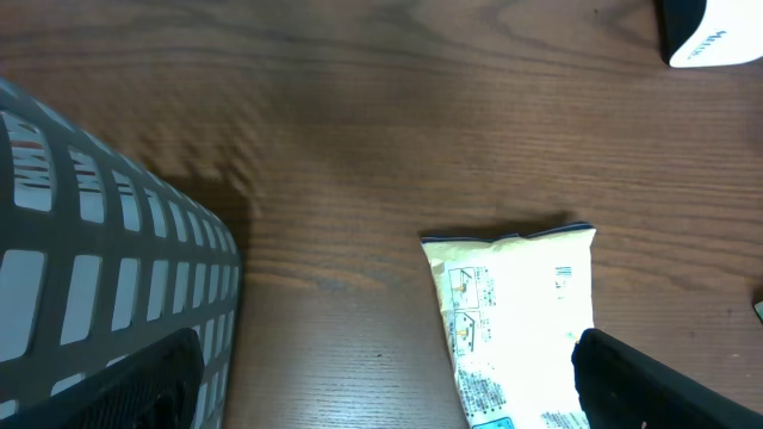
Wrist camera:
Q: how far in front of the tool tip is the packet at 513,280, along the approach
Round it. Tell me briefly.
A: The axial distance from the jaws to the packet at 513,280 is 0.17 m.
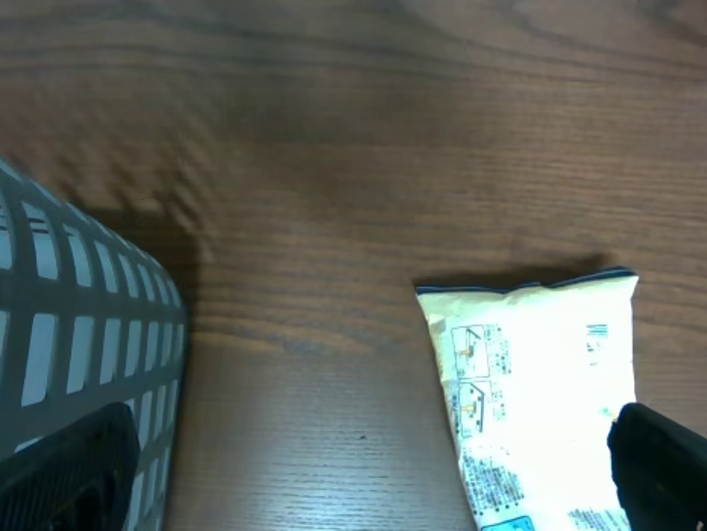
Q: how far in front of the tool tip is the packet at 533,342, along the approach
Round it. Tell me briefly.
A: The axial distance from the jaws to the packet at 533,342 is 0.17 m.
